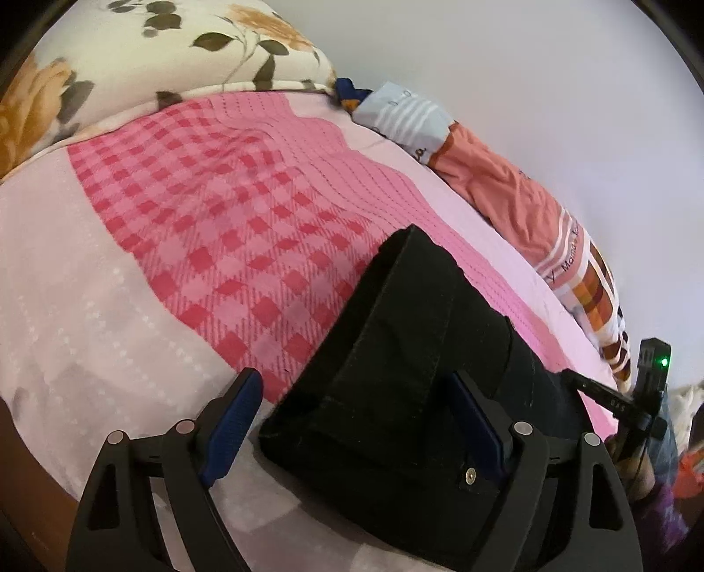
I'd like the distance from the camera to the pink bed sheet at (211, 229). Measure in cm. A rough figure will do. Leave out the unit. 14
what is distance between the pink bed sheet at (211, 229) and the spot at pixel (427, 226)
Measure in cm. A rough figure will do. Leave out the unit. 22
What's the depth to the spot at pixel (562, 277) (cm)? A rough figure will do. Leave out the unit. 41
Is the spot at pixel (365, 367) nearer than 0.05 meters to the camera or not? No.
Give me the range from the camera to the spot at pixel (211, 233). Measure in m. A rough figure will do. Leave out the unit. 0.14
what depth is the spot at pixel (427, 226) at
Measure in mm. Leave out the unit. 284
